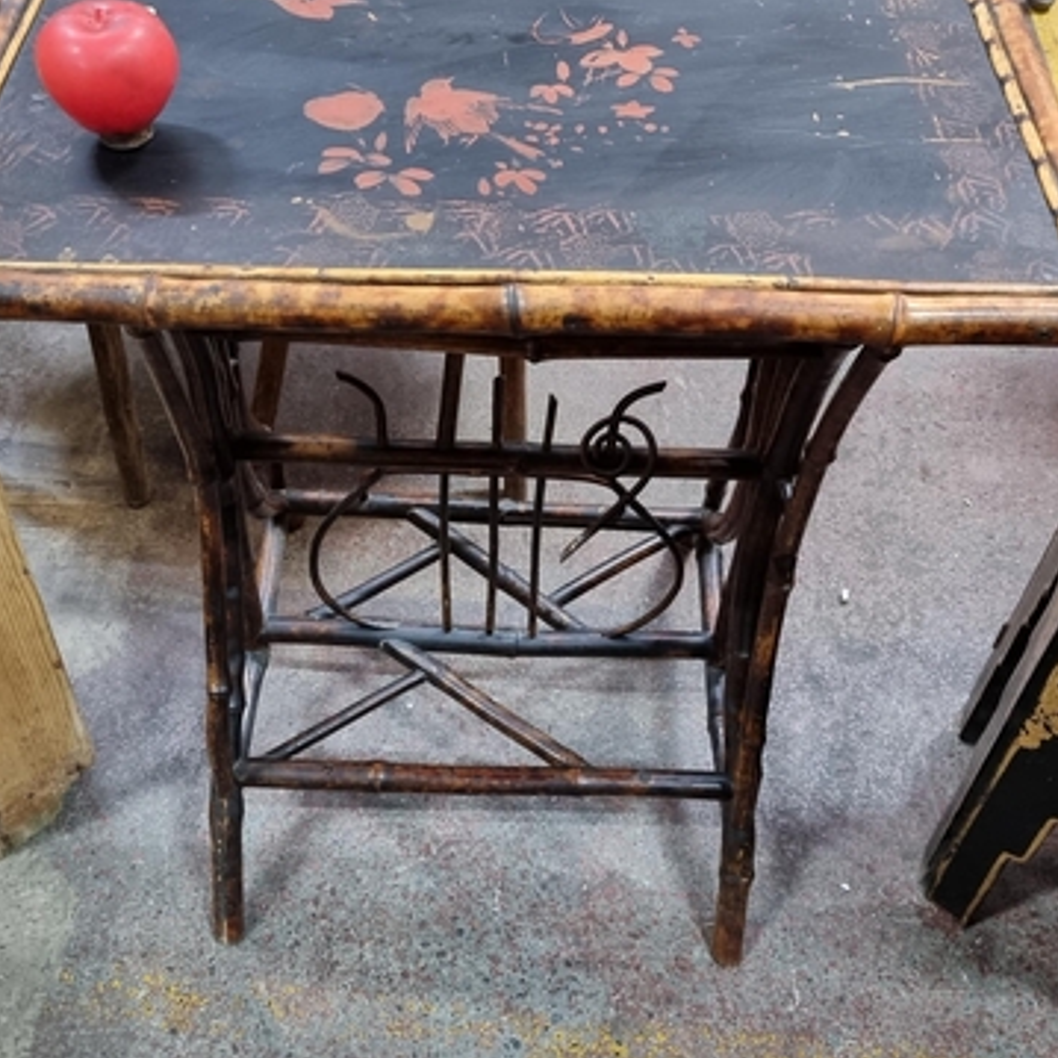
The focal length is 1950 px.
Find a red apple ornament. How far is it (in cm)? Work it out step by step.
Pixel: (110, 66)
Endpoints: (69, 7), (151, 137)
Size in the image = √((151 - 69)² + (137 - 7)²) = 154 px
Actual size ≈ 7.2 cm
Depth = focal length × actual size / size in the image = 1950 × 7.2 / 154 = 91.2 cm
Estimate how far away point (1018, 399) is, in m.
1.676
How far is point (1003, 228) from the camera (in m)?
0.910
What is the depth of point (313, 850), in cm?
131.4
